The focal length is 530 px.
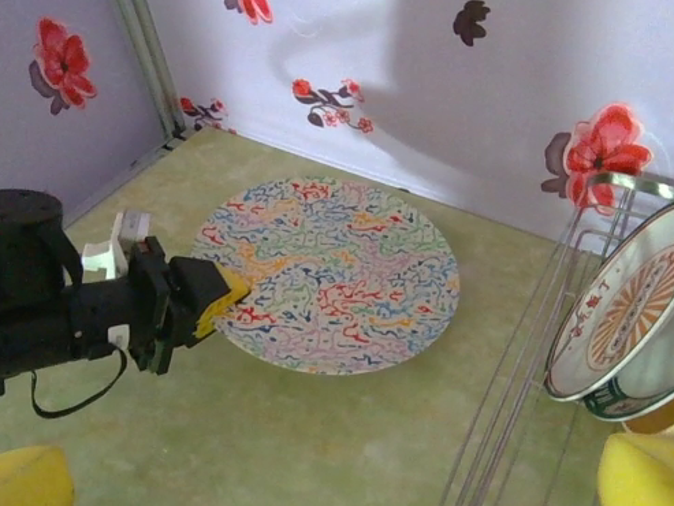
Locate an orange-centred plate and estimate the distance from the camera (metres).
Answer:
[633,302], 0.407 metres

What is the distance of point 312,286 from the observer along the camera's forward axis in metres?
0.492

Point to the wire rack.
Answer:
(518, 382)

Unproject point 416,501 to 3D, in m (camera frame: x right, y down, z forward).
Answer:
(0.061, 0.193, 0.412)

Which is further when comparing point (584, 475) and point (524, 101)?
point (524, 101)

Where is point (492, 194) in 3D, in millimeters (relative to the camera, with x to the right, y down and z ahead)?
(173, -65, 597)

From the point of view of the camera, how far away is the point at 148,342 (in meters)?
0.411

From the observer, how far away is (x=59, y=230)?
33.6 centimetres

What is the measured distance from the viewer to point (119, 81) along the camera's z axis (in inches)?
29.49

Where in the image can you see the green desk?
(294,477)

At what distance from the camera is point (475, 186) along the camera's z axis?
0.604 metres

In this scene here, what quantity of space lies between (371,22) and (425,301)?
0.289 m

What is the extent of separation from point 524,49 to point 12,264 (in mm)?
440

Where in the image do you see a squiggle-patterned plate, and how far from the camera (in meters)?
(341, 272), 0.508 meters

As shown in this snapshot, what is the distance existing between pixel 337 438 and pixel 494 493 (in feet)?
0.431

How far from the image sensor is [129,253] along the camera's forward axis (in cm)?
44.2

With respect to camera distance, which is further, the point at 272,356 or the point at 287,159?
the point at 287,159

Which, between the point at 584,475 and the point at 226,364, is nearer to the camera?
the point at 584,475

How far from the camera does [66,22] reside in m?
0.657

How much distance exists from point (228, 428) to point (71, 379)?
0.572 feet

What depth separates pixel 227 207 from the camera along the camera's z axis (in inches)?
21.50
